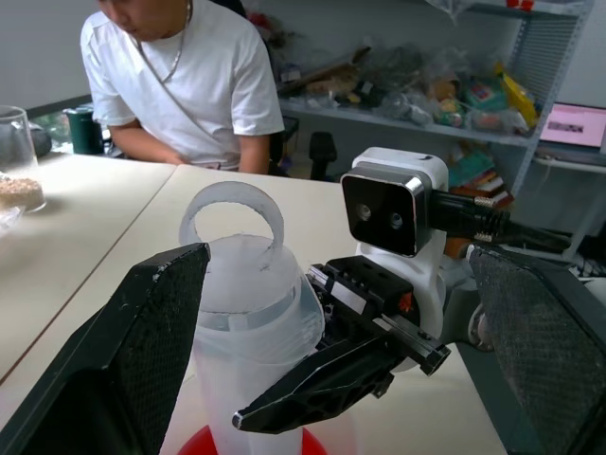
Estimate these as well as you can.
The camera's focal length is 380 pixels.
What's the distance between the point at (200,133) and the white T-shirt @ (179,86)? It may not be in the frame, in which case answer 'n/a'.
0.112 m

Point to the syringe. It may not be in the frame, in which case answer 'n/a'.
n/a

